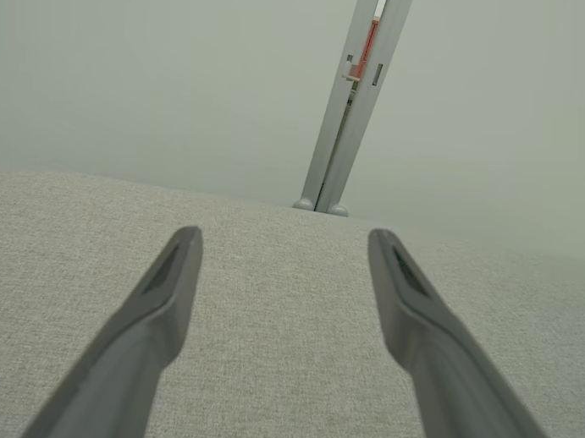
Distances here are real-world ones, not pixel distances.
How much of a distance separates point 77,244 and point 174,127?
415 mm

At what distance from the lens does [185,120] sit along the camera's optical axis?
668 millimetres

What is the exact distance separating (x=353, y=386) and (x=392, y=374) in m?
0.031

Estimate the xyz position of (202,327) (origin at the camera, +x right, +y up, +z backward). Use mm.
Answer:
(-56, -68, -257)

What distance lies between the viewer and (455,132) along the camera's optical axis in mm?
730

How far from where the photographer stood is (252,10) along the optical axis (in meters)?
0.598

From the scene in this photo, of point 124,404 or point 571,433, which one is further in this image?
point 571,433

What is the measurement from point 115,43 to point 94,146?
0.174 metres

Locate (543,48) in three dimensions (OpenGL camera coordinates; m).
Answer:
(0.408, 0.277, -0.672)

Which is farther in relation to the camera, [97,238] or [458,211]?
[458,211]

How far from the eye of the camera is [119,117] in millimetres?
653

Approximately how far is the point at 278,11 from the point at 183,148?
10.38 inches

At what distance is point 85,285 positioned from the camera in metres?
0.263

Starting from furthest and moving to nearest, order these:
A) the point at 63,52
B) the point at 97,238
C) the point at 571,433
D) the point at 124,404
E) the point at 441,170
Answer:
1. the point at 441,170
2. the point at 63,52
3. the point at 97,238
4. the point at 571,433
5. the point at 124,404

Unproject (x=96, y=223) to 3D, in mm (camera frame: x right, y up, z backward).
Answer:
(-160, -3, -326)

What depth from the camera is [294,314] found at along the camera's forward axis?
286 mm

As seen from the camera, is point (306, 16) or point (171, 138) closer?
point (306, 16)

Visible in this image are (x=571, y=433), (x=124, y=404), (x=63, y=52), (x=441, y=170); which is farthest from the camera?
(x=441, y=170)

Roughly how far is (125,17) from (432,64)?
478 millimetres

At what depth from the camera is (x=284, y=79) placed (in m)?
0.652

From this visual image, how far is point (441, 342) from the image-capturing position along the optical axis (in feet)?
0.243

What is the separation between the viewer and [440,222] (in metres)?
0.819

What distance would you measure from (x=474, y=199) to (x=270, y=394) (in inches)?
27.26
